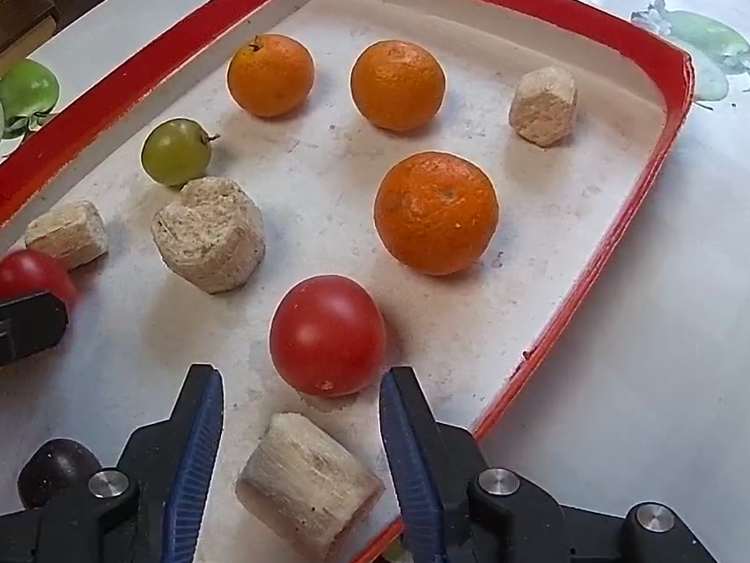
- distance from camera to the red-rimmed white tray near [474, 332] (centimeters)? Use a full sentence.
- The red-rimmed white tray near [474, 332] is at a depth of 15.1 centimeters.
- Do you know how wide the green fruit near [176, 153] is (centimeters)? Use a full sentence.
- The physical width of the green fruit near [176, 153] comes out to 2.7 centimeters.
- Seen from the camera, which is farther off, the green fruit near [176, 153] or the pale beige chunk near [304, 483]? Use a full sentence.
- Checking the green fruit near [176, 153] against the pale beige chunk near [304, 483], the farther from the camera turns out to be the green fruit.
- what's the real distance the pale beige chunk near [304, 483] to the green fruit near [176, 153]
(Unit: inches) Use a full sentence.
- The distance from the pale beige chunk near [304, 483] to the green fruit near [176, 153] is 5.2 inches.
